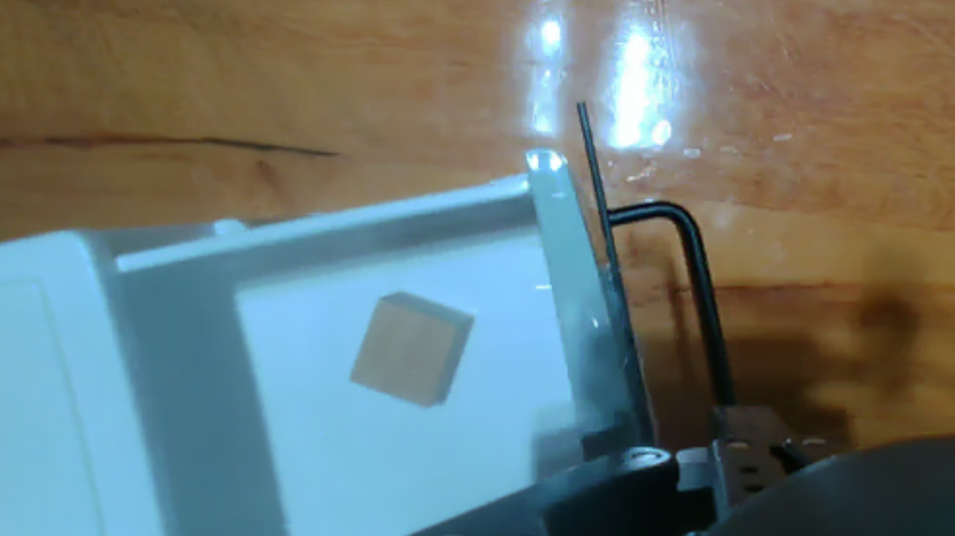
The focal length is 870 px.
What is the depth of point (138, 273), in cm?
24.9
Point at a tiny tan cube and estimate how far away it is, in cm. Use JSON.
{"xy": [409, 358], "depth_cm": 29.8}
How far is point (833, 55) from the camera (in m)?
0.423
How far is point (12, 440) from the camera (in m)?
0.236
